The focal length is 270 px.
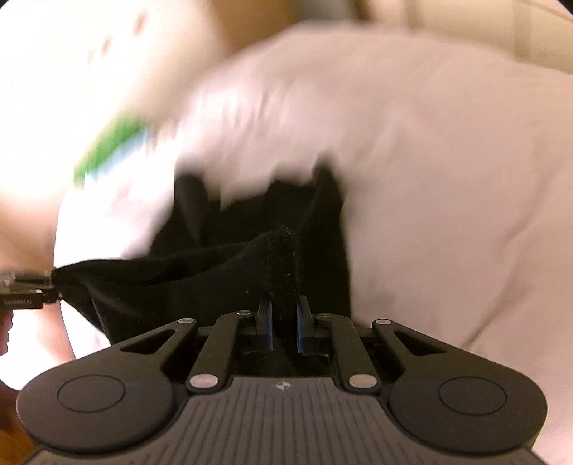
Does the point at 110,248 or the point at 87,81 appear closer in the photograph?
the point at 110,248

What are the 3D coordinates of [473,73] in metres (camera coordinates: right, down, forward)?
(0.431, -0.393, 0.402)

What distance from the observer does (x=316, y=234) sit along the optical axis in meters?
0.322

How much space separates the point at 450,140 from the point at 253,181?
12.87 inches

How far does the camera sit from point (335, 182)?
365mm

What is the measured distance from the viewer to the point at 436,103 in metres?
0.382

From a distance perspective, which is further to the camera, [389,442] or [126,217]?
[126,217]

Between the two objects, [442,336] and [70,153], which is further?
[70,153]

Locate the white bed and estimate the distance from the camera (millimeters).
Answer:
[448,150], 321 millimeters

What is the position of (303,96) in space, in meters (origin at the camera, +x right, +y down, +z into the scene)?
(0.040, -0.325, 0.521)

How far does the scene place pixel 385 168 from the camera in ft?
1.146

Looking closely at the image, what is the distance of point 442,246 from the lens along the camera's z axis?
25.7 cm

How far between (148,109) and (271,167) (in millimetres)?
1642

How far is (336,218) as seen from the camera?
33.4 centimetres

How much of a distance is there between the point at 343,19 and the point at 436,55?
2.817 m

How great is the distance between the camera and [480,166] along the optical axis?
0.932 ft

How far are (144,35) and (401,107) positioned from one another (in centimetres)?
179.7

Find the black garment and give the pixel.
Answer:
[215,265]

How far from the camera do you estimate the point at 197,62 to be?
5.113 ft
